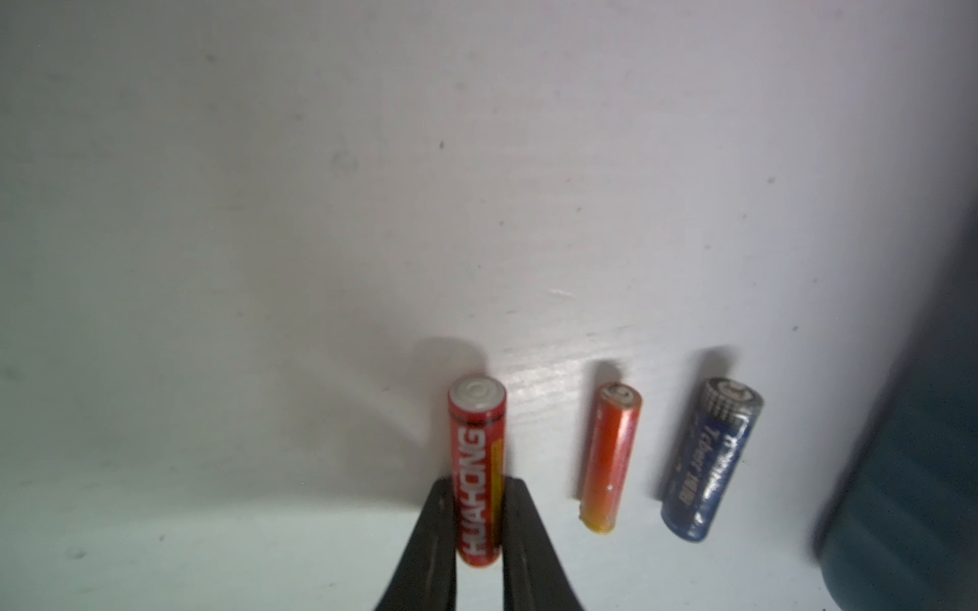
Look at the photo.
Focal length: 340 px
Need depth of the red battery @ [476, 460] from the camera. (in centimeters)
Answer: Roughly 7.7 centimeters
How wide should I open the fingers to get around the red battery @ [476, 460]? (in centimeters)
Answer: Roughly 1.2 centimeters
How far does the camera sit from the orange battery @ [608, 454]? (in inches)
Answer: Roughly 3.6 inches
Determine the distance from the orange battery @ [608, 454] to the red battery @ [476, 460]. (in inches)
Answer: Roughly 1.5 inches
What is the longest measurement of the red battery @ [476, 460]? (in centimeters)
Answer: Roughly 4.9 centimeters
